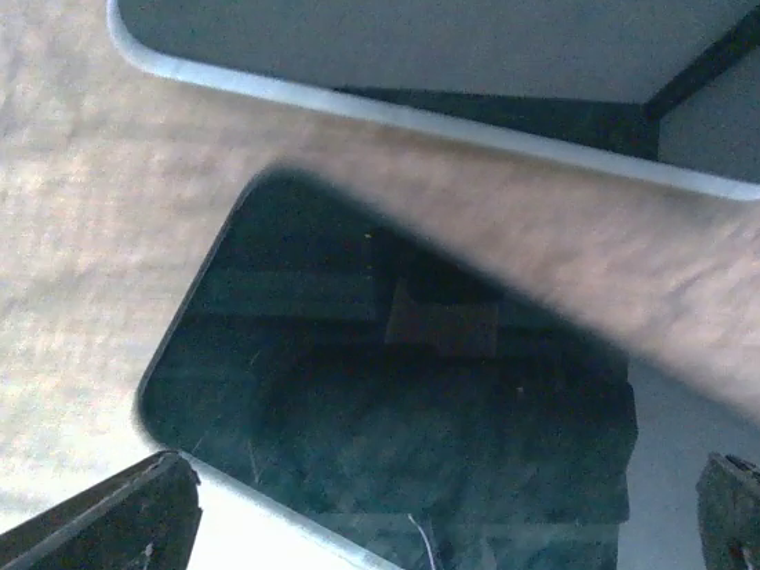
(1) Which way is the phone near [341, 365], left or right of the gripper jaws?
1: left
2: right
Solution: 1: left
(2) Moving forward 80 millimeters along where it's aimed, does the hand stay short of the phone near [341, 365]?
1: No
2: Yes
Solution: 1: No
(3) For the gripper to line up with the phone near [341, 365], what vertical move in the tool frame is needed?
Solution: 4 millimeters up
